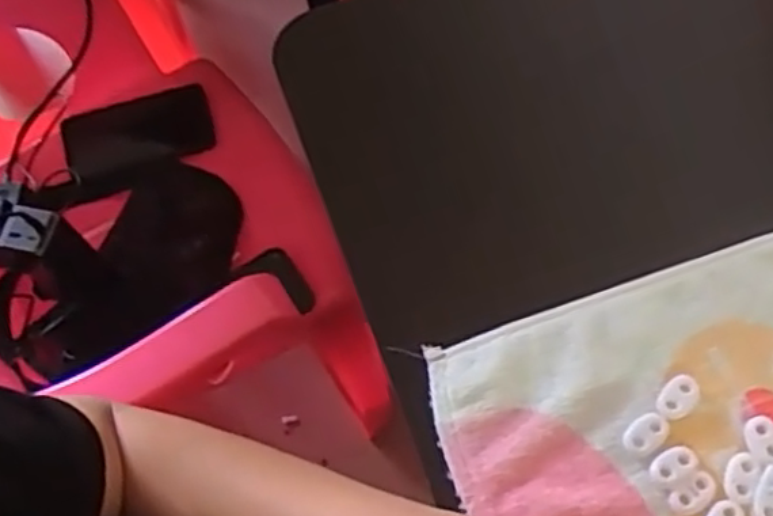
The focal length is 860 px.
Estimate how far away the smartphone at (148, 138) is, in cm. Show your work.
Edge pixels: (64, 152), (212, 115)
True size across the view ≈ 17.2 cm
Size in the image = √((212 − 64)² + (152 − 115)²) = 153 px
Distance from the camera = focal length × true size ÷ size in the image = 860 × 17.2 ÷ 153 = 96.7 cm
